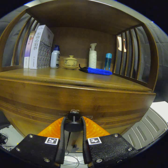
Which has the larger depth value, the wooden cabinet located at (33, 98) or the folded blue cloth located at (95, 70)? the folded blue cloth
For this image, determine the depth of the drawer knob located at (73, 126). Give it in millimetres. roughly 114 millimetres
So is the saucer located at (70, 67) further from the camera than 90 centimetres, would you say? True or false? false
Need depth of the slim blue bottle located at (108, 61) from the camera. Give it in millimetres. roughly 402 millimetres
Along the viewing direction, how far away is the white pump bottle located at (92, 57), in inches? roughly 15.4 inches
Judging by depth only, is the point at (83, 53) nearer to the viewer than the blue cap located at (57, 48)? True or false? false
